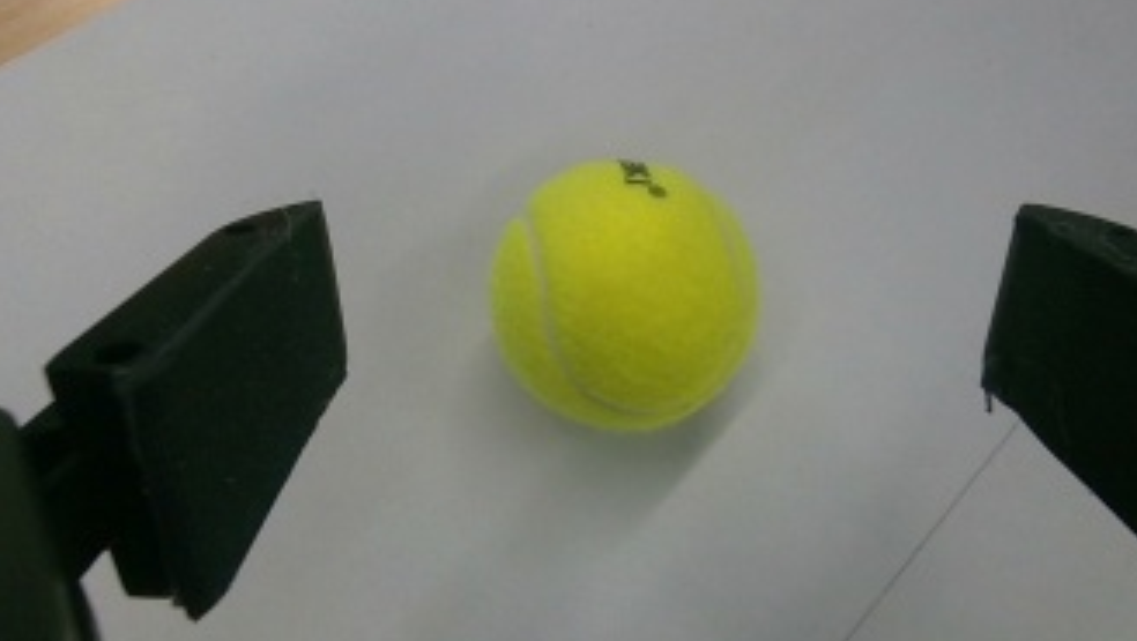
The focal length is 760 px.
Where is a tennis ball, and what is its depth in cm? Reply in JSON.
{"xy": [625, 289], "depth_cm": 15.8}
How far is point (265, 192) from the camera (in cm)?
22.7
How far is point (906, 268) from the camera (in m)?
0.24
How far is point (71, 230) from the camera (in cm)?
21.7
